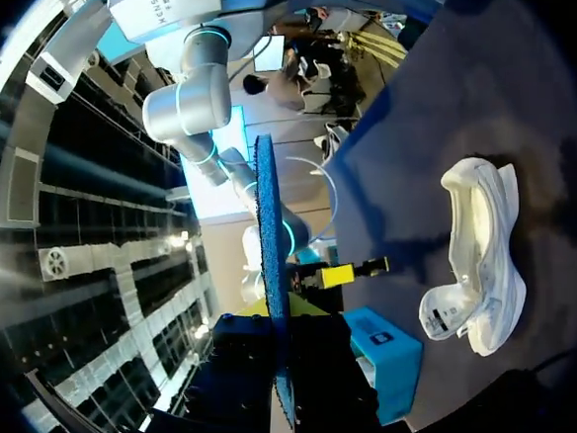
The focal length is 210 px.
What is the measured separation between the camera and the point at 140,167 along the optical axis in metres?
4.66

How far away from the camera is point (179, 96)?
0.31 m

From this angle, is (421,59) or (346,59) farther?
(346,59)

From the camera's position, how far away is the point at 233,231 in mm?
2350

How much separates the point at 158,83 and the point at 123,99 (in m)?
1.39

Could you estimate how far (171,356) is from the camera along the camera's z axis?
4118 mm

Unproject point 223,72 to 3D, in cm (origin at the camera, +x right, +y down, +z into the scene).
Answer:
(-13.1, -29.6, 34.1)

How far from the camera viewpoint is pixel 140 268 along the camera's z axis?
4.12 meters

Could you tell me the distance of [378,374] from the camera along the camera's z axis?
346 millimetres

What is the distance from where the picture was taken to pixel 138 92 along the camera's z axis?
158.69 inches

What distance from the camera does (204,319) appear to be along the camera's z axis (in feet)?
21.65

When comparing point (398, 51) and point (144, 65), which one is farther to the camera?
point (144, 65)

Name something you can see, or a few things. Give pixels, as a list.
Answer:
- insole [267,269]
- white shoe [482,258]

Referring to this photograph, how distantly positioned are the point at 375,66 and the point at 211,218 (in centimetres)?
233.0

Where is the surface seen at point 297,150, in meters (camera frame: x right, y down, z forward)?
(0.104, -0.713, 2.193)

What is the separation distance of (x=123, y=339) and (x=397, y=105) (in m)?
5.24

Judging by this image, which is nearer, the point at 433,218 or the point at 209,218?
the point at 433,218

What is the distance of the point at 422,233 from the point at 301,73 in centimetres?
202.5
